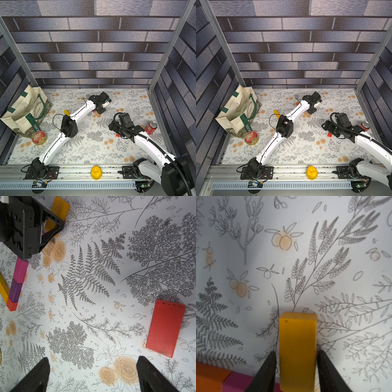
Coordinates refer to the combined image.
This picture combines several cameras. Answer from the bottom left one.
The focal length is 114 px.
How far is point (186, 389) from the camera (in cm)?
13.9
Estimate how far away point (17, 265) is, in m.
0.298
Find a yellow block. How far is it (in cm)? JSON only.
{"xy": [1, 286], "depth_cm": 35.9}
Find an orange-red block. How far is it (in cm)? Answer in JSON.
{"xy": [12, 305], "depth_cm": 33.2}
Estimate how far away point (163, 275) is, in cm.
14.4
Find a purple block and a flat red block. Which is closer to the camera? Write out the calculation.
Purple block: at (15, 292), depth: about 31.7 cm
Flat red block: at (166, 327), depth: about 13.3 cm
Compare the depths: 13.3 < 31.7
Closer: flat red block
